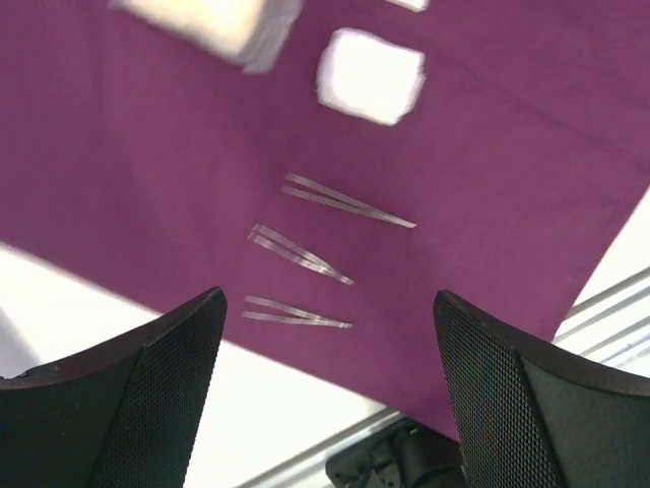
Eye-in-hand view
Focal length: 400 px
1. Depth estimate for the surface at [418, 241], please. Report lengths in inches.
13.9 inches.
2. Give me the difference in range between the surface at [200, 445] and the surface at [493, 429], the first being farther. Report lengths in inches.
11.6 inches.
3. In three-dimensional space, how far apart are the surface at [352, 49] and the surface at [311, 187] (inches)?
4.4 inches.
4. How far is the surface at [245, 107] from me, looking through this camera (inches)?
12.5 inches.
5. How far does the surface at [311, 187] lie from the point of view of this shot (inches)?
13.2 inches.
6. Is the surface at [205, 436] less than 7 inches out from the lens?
No.
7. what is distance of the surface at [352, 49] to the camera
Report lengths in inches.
11.7 inches.
